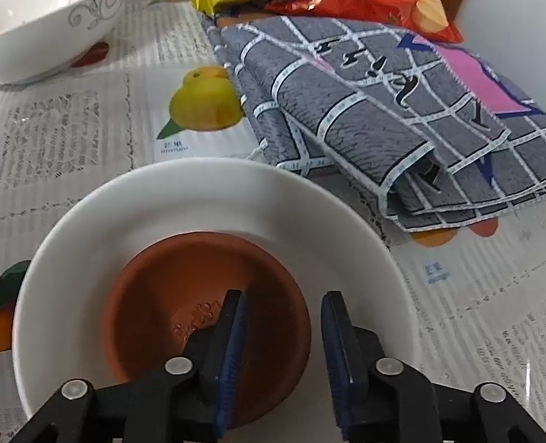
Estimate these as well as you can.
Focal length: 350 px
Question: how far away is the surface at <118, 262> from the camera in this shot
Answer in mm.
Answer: 115 millimeters.

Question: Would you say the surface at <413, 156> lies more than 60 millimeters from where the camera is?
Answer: Yes.

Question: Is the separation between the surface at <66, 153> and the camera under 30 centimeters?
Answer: Yes.

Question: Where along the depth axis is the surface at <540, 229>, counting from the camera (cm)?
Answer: Looks like 20.6 centimeters.

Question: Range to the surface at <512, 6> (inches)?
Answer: The camera is 12.6 inches from the surface at <512, 6>.

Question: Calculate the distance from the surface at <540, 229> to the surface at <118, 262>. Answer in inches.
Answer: I'd say 10.8 inches.

